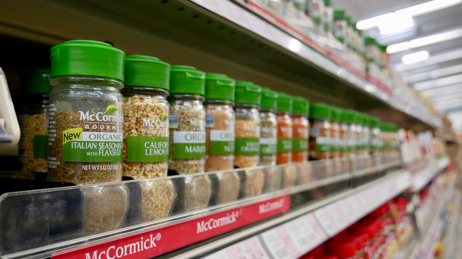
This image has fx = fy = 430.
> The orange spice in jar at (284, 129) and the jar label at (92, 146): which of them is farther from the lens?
The orange spice in jar
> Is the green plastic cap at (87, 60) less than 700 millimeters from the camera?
Yes
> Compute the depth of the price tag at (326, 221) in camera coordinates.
582 millimeters
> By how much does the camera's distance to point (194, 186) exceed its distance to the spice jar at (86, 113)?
75 millimeters
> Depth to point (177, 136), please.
392 millimeters
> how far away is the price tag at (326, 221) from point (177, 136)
287 millimeters
